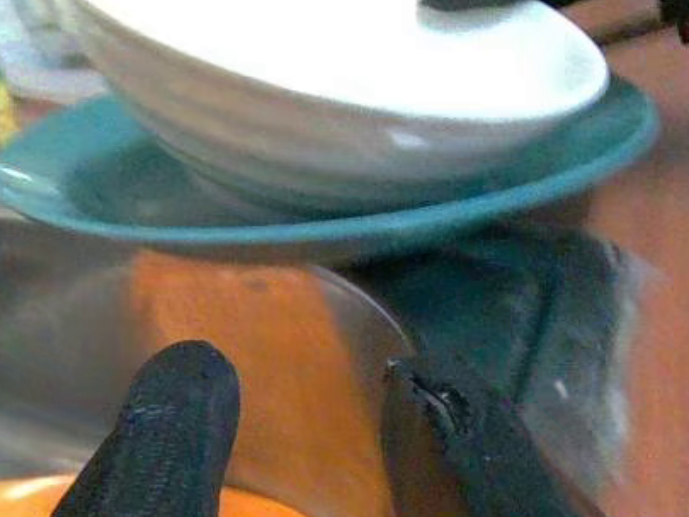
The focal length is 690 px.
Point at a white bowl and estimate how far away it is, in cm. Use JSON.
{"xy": [312, 31], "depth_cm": 26.3}
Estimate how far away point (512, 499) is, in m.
0.065
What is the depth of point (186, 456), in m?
0.071
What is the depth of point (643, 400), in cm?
18.0
